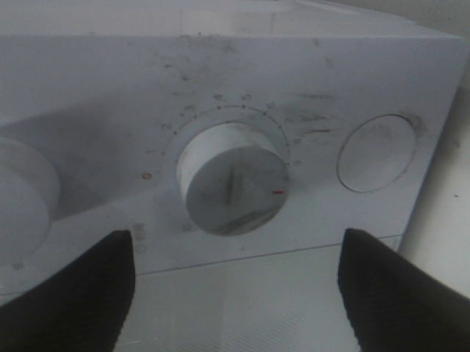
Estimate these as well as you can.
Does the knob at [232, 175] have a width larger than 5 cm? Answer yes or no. no
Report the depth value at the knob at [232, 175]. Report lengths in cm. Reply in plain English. 11.8 cm, roughly.
